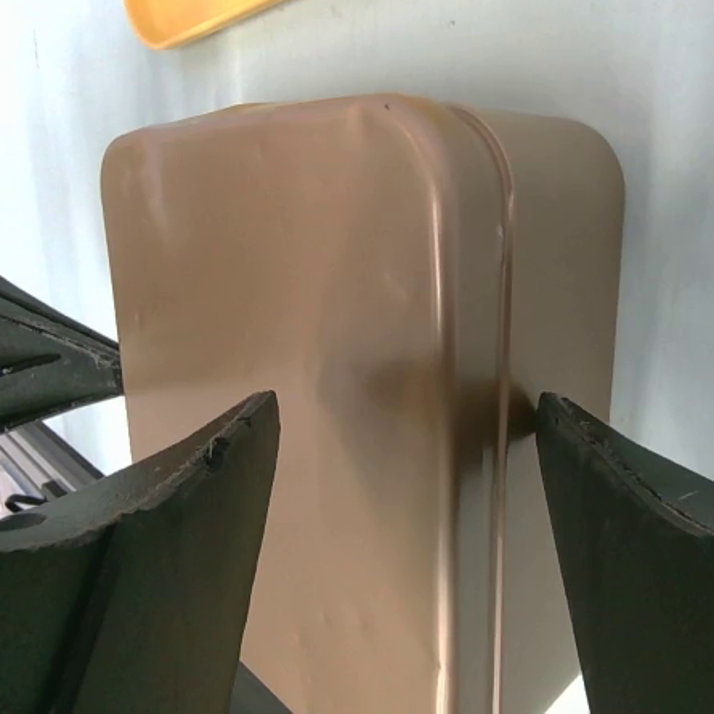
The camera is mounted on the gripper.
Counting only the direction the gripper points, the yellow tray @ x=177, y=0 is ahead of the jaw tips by 222 millimeters.
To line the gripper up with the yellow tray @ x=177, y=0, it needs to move 108 millimeters to the left.
